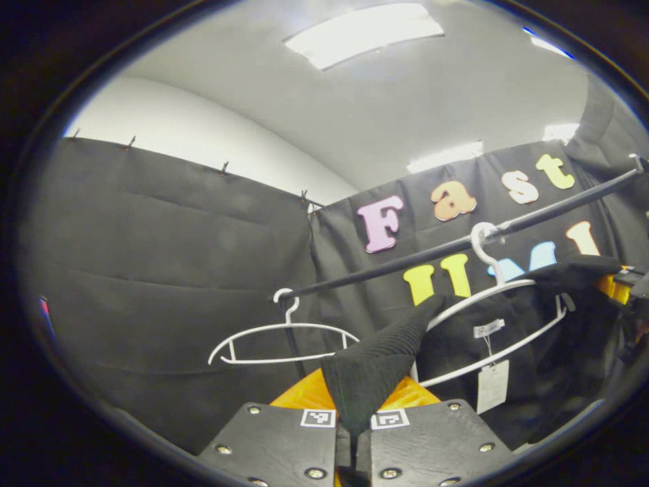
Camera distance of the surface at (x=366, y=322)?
Approx. 1017 mm

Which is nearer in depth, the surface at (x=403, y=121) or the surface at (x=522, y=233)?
The surface at (x=522, y=233)

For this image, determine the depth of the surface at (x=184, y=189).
Approx. 958 mm

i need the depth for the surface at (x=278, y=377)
Approx. 805 mm

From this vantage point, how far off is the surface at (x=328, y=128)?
Approx. 2375 mm

